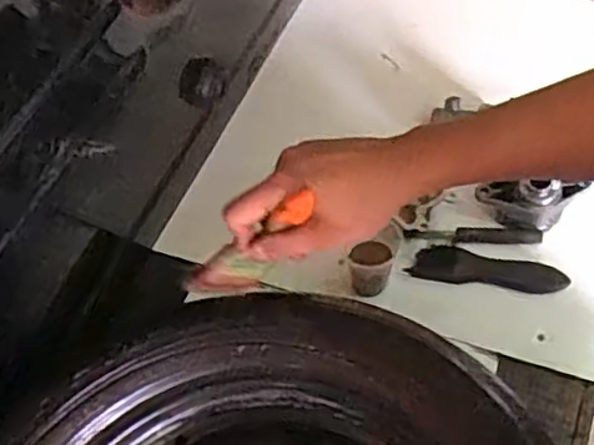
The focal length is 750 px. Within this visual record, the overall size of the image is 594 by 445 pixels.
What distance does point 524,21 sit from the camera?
1.11 metres

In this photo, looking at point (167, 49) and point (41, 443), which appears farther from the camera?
point (167, 49)

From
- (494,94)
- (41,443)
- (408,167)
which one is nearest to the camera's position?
(408,167)

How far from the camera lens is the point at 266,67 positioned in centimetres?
109.2

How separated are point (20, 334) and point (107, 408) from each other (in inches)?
7.69

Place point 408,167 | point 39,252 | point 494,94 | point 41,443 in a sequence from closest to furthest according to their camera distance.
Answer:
point 408,167, point 41,443, point 39,252, point 494,94

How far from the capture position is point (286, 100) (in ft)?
3.63

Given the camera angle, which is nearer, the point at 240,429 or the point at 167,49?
the point at 240,429

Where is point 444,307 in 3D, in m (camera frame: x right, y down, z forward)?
(0.171, 0.098, 0.856)

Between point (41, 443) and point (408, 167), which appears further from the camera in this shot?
point (41, 443)

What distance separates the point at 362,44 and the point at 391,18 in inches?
2.64

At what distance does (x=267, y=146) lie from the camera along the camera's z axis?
1.13 metres

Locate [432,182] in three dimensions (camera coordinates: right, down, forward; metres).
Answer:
(0.095, -0.028, 0.516)

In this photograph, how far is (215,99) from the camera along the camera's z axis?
3.019ft

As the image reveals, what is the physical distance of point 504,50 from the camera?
1.07 meters

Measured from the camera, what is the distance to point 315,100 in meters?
1.10

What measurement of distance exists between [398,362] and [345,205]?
183 millimetres

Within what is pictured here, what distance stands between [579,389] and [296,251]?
1.401 ft

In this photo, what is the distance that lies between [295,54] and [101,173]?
0.35 m

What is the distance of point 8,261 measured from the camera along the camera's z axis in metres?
0.82

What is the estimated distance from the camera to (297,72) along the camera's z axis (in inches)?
42.91

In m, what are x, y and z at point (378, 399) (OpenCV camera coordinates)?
(0.072, 0.154, 0.656)

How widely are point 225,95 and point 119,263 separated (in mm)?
236
